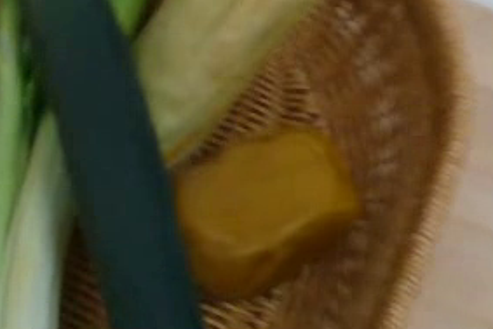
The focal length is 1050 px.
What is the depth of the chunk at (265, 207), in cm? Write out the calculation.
Physical size ≈ 6.1 cm
Opposite edges: (234, 145), (298, 273)
Size in the image = √((298 − 234)² + (273 − 145)²) = 143 px
Depth = focal length × physical size ÷ size in the image = 1050 × 6.1 ÷ 143 = 44.8 cm
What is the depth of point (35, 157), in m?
0.446
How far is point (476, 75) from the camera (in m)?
0.519
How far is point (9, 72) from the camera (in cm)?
45.9
